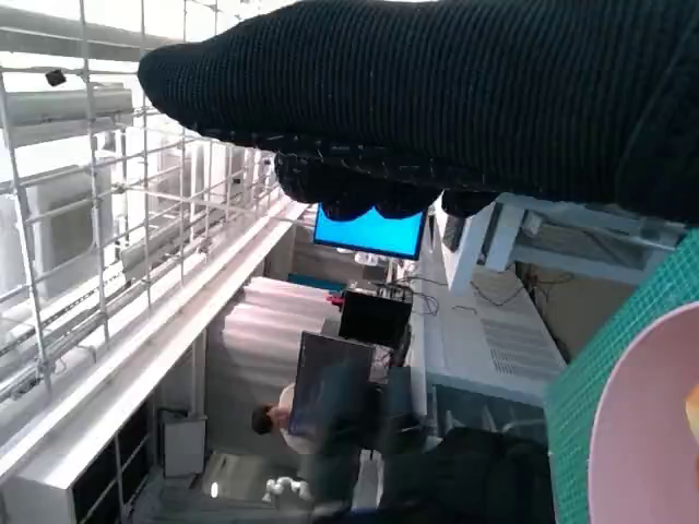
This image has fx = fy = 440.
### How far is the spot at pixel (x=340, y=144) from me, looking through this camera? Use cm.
The spot at pixel (x=340, y=144) sits about 7.2 centimetres away.

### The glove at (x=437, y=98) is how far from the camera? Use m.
About 0.063 metres.

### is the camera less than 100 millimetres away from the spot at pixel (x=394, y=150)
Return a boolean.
True

